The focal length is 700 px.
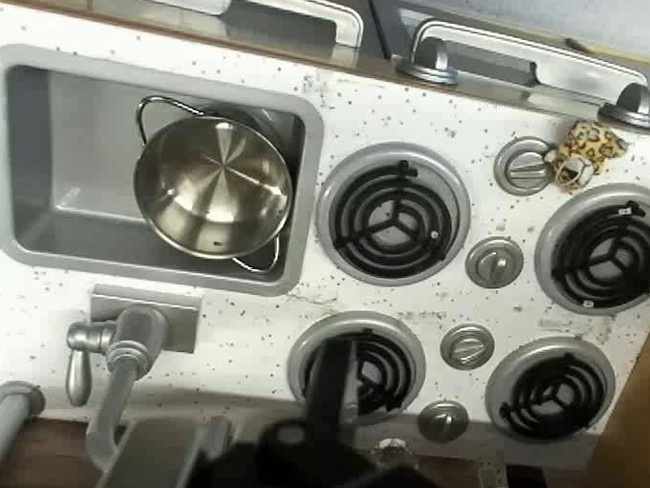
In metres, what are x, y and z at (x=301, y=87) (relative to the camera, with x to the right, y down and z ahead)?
(-0.016, -0.121, 0.555)

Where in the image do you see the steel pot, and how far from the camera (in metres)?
(213, 188), 0.615 metres

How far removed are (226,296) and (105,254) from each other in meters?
0.108

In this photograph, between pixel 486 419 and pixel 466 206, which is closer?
pixel 466 206

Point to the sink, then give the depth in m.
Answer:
(86,147), 0.645 m

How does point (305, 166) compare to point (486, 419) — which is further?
point (486, 419)

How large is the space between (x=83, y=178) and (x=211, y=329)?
17.3 centimetres

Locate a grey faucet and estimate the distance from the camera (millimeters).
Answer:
(128, 356), 593 millimeters

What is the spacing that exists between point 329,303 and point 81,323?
0.213m

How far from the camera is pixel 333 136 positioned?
0.575m

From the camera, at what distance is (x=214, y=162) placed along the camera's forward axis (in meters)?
0.604

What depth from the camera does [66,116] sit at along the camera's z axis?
63.0 centimetres

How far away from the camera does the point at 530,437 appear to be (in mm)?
698

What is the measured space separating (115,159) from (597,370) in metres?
0.491

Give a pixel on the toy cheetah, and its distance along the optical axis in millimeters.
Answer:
(592, 142), 557 millimeters

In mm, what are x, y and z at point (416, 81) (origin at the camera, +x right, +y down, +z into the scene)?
(78, -136, 587)

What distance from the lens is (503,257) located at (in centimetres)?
61.5

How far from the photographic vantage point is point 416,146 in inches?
22.65

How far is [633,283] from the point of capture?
61.0cm

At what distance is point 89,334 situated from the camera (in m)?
0.626
